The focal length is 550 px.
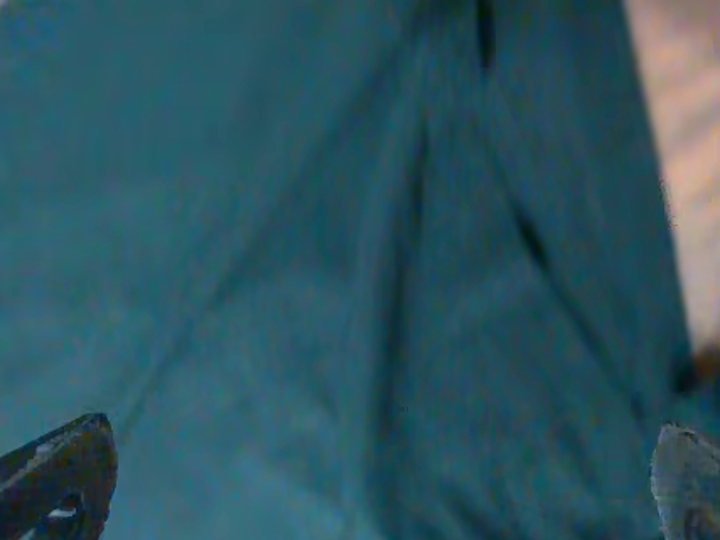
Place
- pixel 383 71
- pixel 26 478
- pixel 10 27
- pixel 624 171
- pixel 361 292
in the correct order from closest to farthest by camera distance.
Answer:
pixel 26 478 < pixel 624 171 < pixel 383 71 < pixel 361 292 < pixel 10 27

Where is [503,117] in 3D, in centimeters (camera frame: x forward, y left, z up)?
(21.2, -5.7, 6.0)

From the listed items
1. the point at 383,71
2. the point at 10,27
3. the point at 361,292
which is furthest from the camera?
the point at 10,27

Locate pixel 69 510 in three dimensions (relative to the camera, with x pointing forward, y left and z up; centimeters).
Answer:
(8.5, 4.4, -3.7)

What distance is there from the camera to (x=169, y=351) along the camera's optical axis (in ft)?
0.952

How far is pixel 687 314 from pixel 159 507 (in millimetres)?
286

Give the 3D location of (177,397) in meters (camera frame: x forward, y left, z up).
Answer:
(0.294, 0.096, -0.067)

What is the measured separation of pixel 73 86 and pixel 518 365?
256mm

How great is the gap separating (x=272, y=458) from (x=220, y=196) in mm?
133

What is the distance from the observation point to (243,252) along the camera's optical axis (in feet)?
0.866

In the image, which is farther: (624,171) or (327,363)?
(327,363)

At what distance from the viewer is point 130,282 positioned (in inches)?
11.45

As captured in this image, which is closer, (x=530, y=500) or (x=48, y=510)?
(x=48, y=510)

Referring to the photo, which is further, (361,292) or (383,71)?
(361,292)

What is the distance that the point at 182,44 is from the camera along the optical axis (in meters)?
0.255

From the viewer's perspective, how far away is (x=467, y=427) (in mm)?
241

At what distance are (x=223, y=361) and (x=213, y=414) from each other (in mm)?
30

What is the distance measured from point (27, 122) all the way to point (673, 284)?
32.1cm

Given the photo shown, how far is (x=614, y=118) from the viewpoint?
0.652ft

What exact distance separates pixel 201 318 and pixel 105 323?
0.205ft

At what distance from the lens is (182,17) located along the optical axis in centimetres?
25.2

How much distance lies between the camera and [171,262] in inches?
11.00

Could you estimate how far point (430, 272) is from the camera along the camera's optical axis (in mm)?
234
